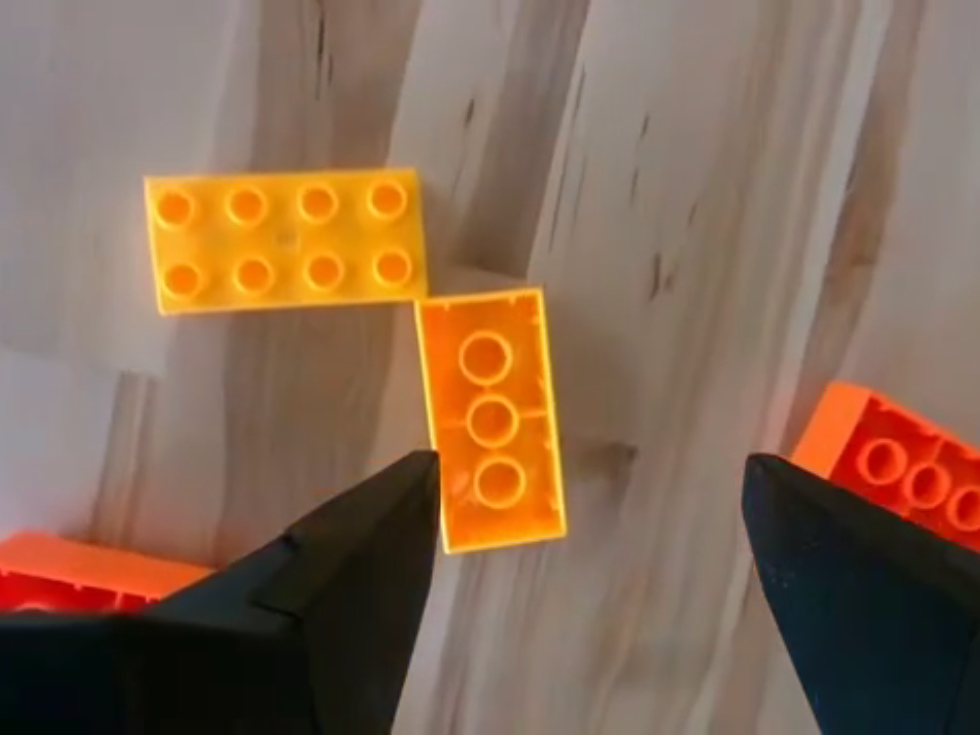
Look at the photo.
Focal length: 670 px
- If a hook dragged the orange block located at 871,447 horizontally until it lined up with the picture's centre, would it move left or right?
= left
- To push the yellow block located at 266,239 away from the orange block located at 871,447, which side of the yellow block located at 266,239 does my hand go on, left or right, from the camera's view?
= right
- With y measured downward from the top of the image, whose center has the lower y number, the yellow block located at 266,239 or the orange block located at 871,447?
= the yellow block
